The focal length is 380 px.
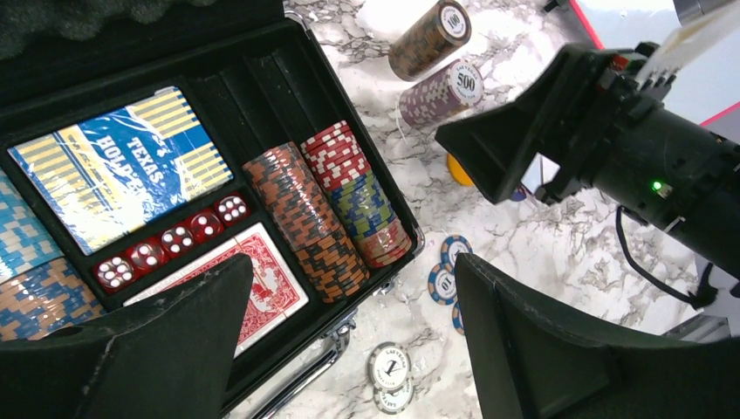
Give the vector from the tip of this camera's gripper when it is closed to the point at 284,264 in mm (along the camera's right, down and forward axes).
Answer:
(-53, 15, 108)

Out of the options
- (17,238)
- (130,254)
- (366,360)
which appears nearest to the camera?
(17,238)

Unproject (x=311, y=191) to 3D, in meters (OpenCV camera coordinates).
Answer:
(-0.041, -0.015, 0.250)

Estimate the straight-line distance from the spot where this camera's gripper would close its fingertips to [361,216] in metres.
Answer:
0.123

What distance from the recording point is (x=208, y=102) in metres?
0.253

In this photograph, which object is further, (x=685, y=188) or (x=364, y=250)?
(x=364, y=250)

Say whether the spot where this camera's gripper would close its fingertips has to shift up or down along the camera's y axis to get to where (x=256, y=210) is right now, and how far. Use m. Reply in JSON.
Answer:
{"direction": "up", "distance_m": 0.021}

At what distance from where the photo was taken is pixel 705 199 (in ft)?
0.618

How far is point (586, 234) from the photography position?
48.0 centimetres

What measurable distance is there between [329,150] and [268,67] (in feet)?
0.279

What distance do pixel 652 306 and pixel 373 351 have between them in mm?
469

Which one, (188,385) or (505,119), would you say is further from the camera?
(505,119)

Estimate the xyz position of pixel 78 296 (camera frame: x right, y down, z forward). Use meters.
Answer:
(-0.149, 0.042, 0.189)

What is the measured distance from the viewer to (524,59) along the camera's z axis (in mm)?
452

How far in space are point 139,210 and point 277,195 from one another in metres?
0.079

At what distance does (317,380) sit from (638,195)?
24.8 centimetres

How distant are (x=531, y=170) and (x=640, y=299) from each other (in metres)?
0.286

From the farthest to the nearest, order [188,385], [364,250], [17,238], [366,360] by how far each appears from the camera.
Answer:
[366,360]
[364,250]
[17,238]
[188,385]

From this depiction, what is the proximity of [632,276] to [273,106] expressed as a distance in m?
0.533

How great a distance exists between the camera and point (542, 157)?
1.435 ft

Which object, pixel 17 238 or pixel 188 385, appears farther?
pixel 17 238

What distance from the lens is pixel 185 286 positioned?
0.104m

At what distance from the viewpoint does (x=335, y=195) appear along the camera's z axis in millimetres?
271

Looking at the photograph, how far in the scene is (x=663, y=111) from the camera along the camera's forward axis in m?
0.209

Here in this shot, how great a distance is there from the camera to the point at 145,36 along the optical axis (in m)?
0.214

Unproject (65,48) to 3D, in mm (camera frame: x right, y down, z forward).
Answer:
(-159, -86, 194)

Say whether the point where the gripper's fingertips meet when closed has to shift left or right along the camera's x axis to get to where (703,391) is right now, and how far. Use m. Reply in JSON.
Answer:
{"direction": "right", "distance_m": 0.046}
